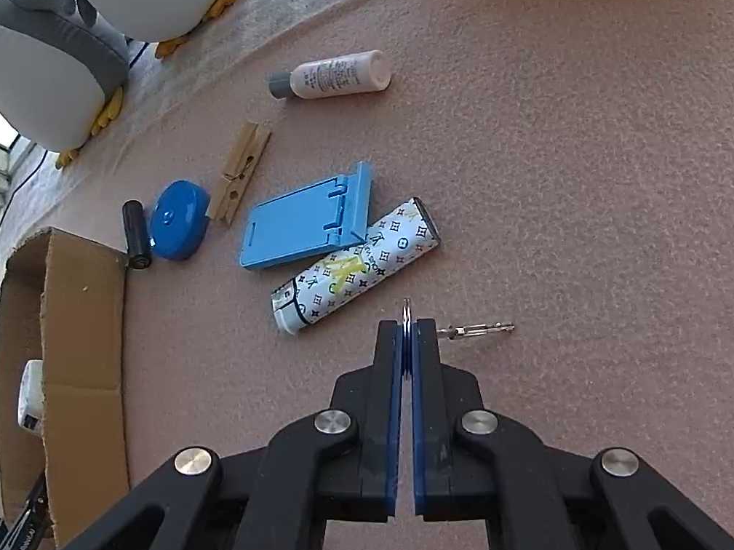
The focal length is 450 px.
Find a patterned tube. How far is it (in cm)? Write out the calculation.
Pixel: (357, 266)
Edge pixels: (341, 251), (366, 291)
Size in the image = sqrt((366 - 341)^2 + (291 - 251)^2) = 47 px
Actual size: about 2.0 cm
Depth = focal length * actual size / size in the image = 450 * 2.0 / 47 = 19.1 cm
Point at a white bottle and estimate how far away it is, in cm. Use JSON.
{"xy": [332, 76], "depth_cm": 21.3}
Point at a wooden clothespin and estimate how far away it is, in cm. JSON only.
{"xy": [238, 174], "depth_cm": 23.6}
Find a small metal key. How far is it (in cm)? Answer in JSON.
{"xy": [475, 332], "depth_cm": 16.1}
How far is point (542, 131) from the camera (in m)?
0.175
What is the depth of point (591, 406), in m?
0.135
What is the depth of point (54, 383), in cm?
19.4
